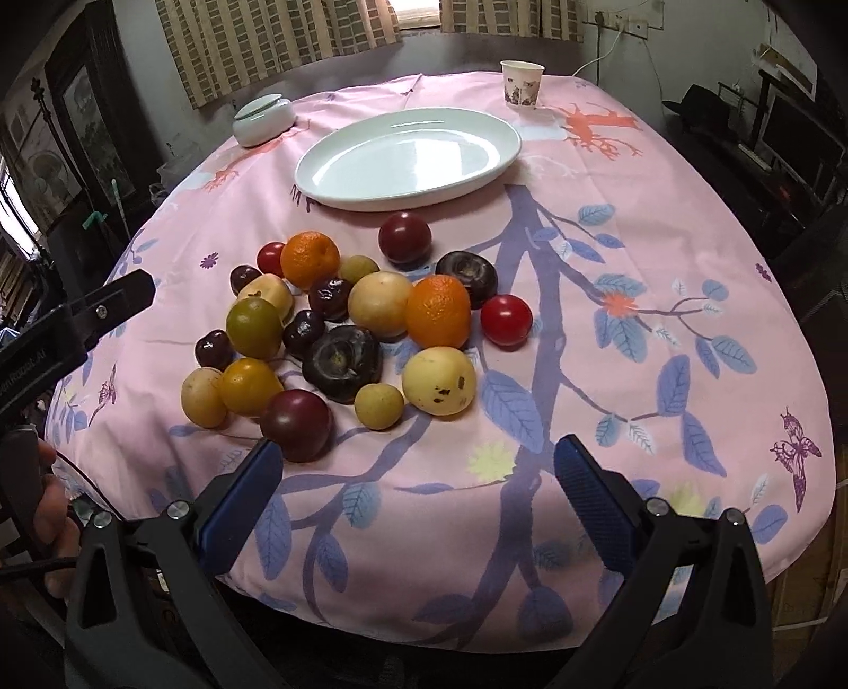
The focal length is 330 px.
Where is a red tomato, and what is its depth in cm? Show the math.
Location: (504, 317)
Edges: (480, 320), (532, 320)
Span in the image = 532 − 480 = 52 px
Actual span ≈ 3.1 cm
Depth = focal length × actual span / span in the image = 330 × 3.1 / 52 = 19.7 cm
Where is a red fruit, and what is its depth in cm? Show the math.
Location: (404, 238)
Edges: (385, 255), (424, 221)
Span in the image = √((424 − 385)² + (255 − 221)²) = 52 px
Actual span ≈ 3.9 cm
Depth = focal length × actual span / span in the image = 330 × 3.9 / 52 = 24.8 cm
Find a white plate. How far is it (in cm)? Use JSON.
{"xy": [419, 156], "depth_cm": 34.0}
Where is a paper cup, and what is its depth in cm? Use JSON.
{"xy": [522, 77], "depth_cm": 36.5}
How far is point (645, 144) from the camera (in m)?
0.31
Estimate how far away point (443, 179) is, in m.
0.30
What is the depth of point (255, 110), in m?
0.45
